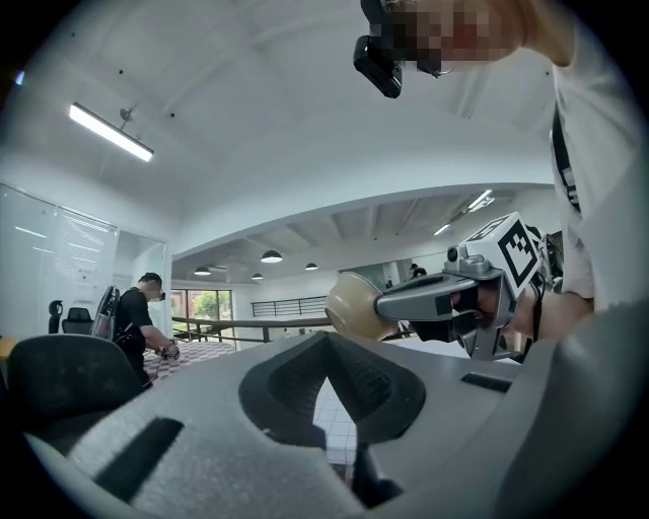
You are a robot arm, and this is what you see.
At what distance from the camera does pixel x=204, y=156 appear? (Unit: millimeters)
1916 millimeters or so.
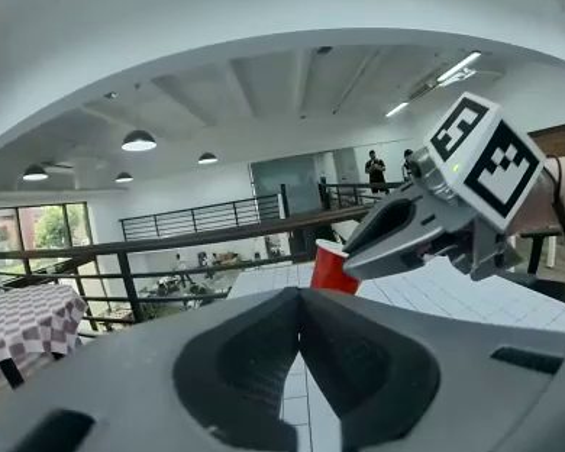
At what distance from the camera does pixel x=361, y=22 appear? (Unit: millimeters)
1020 millimeters or so.
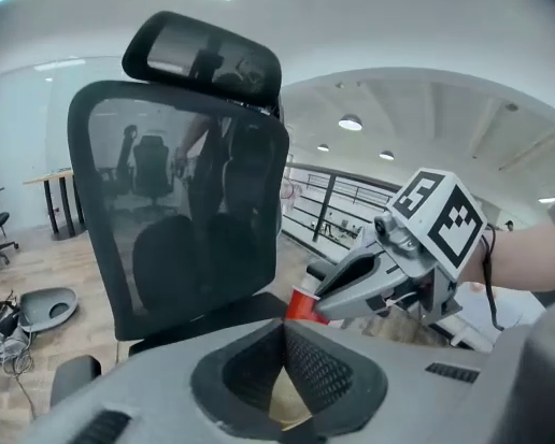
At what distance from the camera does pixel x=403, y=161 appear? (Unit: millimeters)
5066 millimeters or so.
